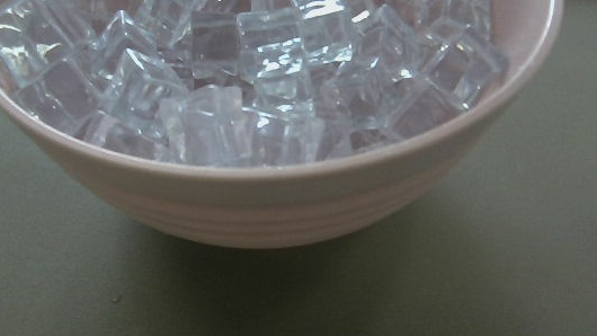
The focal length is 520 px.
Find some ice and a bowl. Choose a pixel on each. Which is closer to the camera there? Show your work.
Ice: pixel (327, 26), depth ≈ 20.6 cm
Bowl: pixel (294, 205), depth ≈ 13.1 cm
Compare the depths: 13.1 < 20.6
Closer to the camera: bowl
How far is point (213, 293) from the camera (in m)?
0.208
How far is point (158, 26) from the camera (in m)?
0.218
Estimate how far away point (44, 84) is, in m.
0.176
